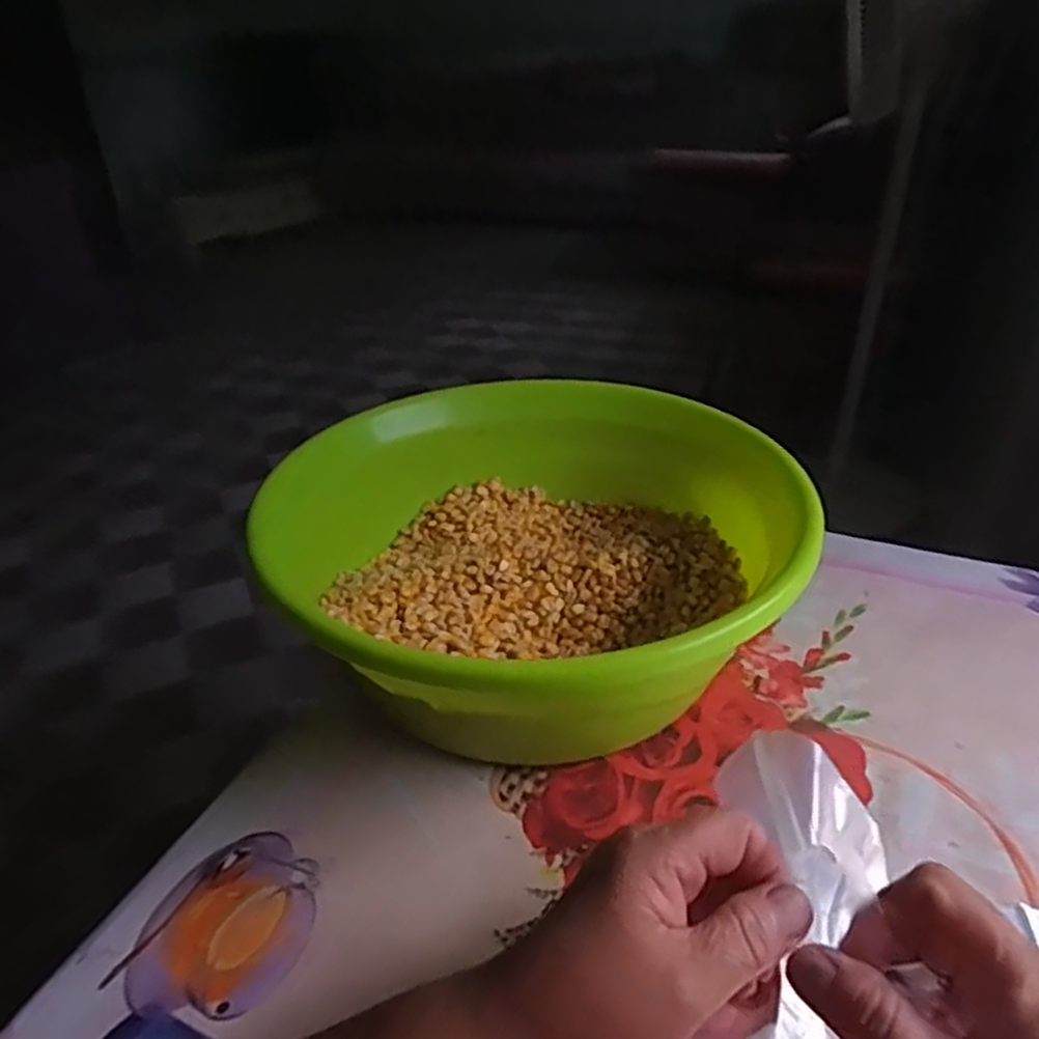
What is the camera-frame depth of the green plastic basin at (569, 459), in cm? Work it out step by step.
Edge pixels: (247, 549), (823, 549)
True span across the line of sight ≈ 40.8 cm
Span in the image = 823 − 247 = 576 px
Focal length ≈ 770 px
Depth = focal length × true span / span in the image = 770 × 40.8 / 576 = 54.5 cm
